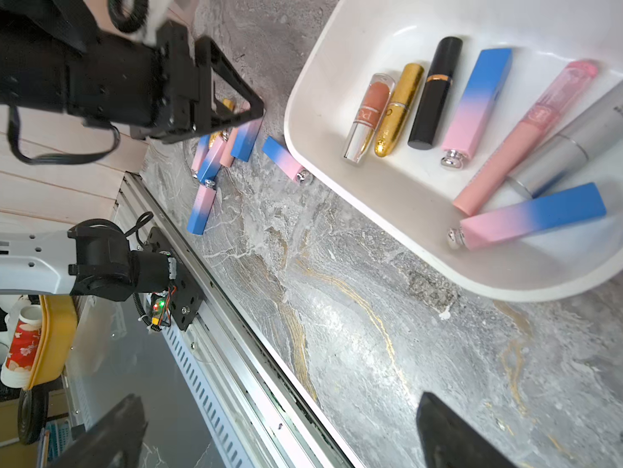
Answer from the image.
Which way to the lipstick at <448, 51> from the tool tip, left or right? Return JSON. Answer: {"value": "right"}
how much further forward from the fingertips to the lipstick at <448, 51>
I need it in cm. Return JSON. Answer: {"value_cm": 20.9}
